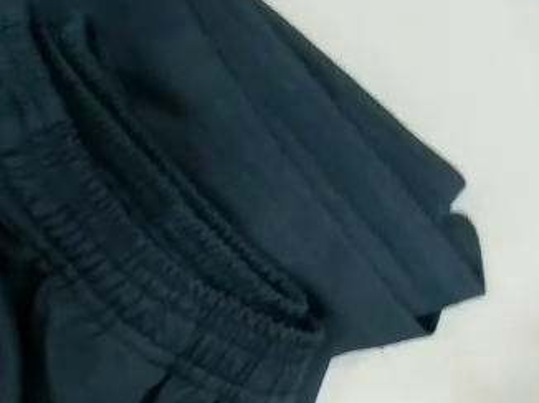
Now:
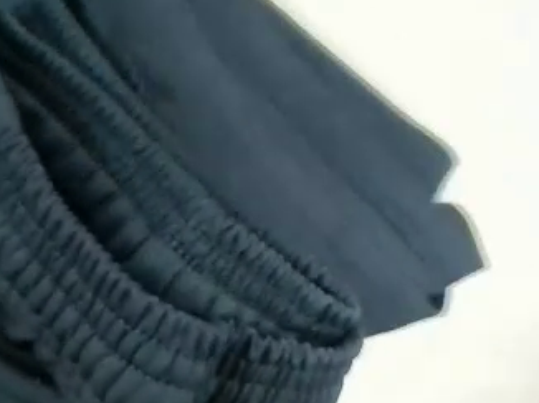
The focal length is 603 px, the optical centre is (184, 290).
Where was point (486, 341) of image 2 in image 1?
[512, 333]
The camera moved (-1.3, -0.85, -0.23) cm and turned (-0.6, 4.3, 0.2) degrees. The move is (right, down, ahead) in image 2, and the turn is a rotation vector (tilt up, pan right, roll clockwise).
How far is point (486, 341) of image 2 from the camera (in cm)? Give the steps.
Same point in image 1: (512, 333)
Lens distortion: too large to triangulate
Depth ~ 29.1 cm
